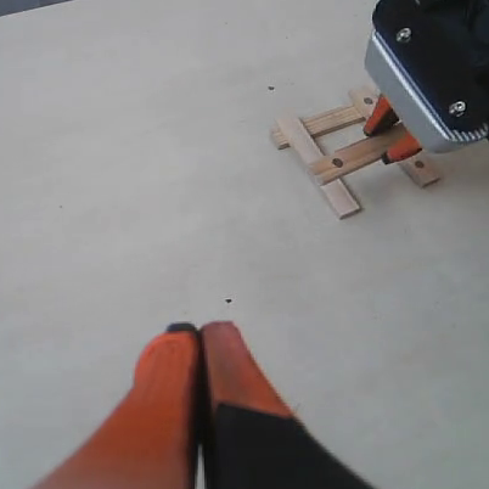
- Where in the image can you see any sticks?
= column 344, row 158
